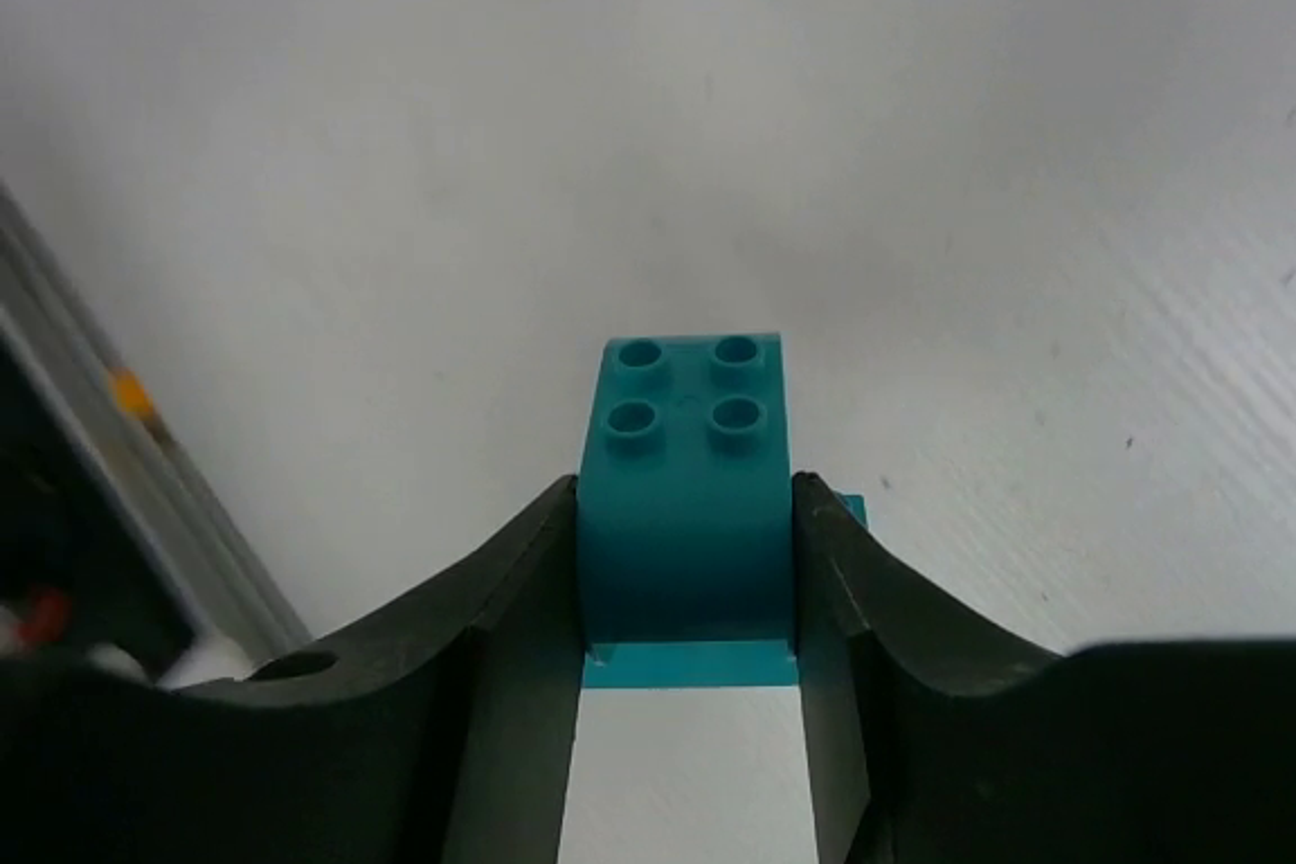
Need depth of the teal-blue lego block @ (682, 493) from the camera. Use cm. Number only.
13.0
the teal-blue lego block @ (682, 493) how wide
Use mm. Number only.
31
